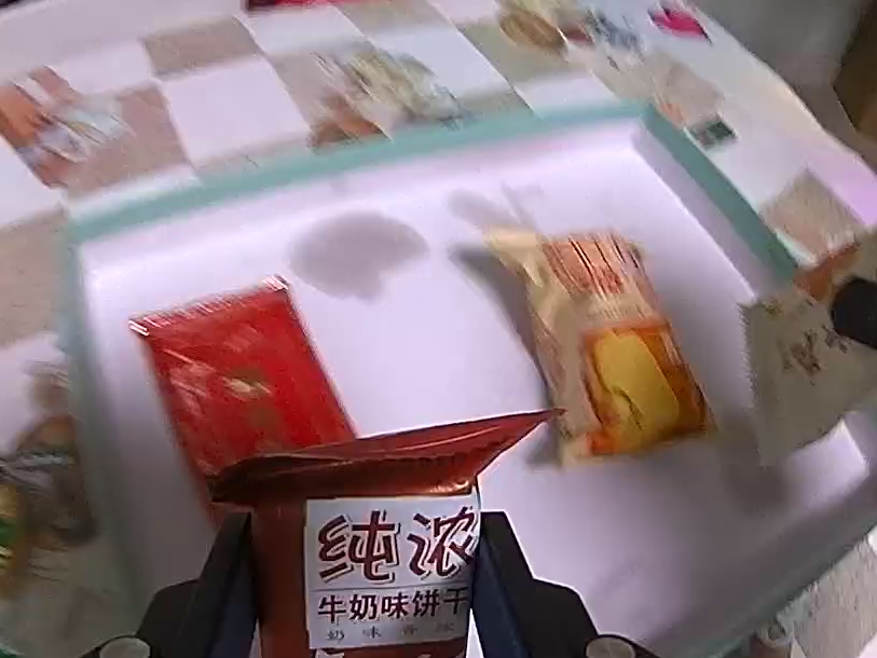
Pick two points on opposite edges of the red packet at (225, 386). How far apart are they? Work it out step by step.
Actual size: about 5.6 cm
Edges: (167, 410), (314, 350)
Apparent size = sqrt((314 - 167)^2 + (410 - 350)^2) = 159 px
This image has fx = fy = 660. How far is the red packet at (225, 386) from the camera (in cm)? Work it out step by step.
Distance = focal length * actual size / apparent size = 660 * 5.6 / 159 = 23.2 cm
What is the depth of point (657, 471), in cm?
22.4
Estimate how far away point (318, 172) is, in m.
0.269
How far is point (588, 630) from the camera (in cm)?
8.5
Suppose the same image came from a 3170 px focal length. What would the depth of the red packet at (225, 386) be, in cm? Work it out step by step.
Distance = focal length * actual size / apparent size = 3170 * 5.6 / 159 = 111.6 cm
